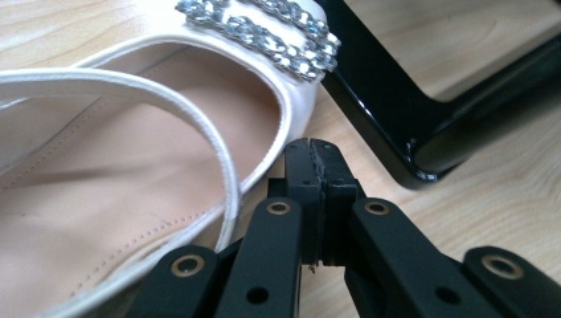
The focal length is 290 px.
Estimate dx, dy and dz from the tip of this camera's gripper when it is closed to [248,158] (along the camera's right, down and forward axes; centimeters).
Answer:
(-2.4, -0.2, 1.4)

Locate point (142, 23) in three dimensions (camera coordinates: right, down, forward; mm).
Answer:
(-71, -70, 146)

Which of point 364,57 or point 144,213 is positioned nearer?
point 144,213

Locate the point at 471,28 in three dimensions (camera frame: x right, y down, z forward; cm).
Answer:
(13.3, -9.1, 19.8)

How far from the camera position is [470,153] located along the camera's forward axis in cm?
11.0

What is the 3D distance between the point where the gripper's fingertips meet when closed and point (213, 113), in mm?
52

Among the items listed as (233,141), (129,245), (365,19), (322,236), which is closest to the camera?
(322,236)

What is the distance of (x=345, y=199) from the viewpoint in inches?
3.15

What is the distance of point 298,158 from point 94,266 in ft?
0.26

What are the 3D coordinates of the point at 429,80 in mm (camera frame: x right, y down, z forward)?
(88, -47, 169)

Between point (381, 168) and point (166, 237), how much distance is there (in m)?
0.10

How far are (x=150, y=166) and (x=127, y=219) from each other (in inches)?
0.88

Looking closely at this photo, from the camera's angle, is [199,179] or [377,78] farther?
[377,78]

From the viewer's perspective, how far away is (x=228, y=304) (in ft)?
0.15

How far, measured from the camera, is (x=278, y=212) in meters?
0.07

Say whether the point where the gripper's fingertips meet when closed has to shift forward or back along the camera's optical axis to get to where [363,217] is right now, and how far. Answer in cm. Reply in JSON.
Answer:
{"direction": "back", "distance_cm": 4.1}

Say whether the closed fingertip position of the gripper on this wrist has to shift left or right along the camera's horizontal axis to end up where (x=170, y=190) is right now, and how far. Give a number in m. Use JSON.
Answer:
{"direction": "left", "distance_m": 0.054}

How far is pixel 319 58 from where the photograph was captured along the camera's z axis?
0.11m

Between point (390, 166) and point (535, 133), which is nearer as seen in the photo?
point (390, 166)

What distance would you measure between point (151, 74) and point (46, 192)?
0.196ft

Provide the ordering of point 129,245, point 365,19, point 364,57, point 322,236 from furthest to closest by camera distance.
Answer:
point 365,19
point 364,57
point 129,245
point 322,236

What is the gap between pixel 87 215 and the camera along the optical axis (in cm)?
10.5

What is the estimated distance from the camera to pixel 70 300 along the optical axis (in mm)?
93

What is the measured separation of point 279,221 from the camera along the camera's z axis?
0.07 meters

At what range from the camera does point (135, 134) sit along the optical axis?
4.78 inches

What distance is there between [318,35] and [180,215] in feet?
0.29

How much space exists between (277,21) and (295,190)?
66 mm
